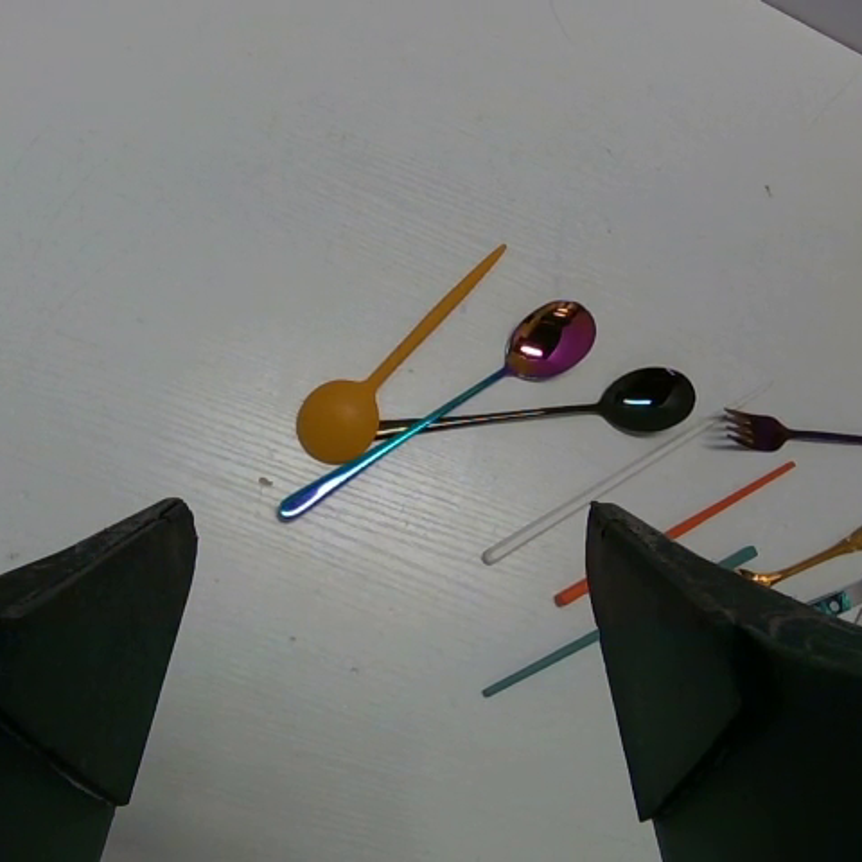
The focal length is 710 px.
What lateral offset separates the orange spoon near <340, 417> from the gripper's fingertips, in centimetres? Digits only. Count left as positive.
+3.3

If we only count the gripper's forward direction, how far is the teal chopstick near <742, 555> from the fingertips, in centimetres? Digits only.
13.0

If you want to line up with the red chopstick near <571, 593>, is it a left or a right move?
right

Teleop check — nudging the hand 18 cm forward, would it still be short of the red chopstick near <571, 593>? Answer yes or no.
no

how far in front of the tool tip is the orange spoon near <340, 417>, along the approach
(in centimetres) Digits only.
15.9

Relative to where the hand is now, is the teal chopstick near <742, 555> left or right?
right

